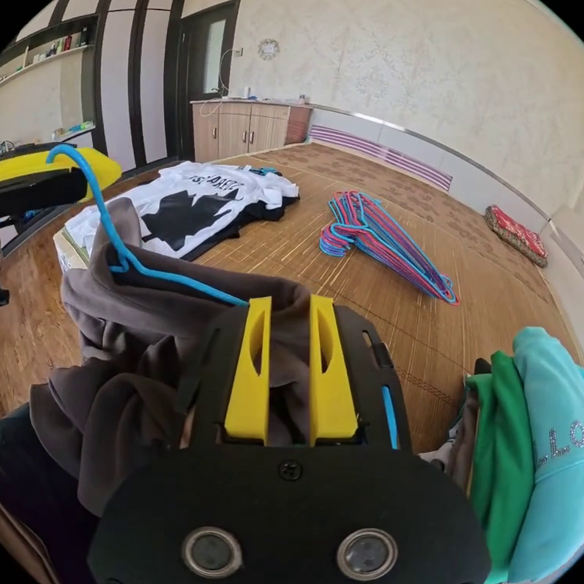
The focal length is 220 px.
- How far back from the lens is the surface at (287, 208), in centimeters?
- Roughly 76.0 cm.
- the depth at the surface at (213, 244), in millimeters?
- Roughly 548 mm.
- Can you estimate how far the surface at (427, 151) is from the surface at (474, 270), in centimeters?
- Roughly 151.4 cm.
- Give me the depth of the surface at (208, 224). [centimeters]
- Roughly 58.0 cm.
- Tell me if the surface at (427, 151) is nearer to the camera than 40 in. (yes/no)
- No.
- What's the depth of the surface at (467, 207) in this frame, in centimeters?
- Roughly 154.0 cm.
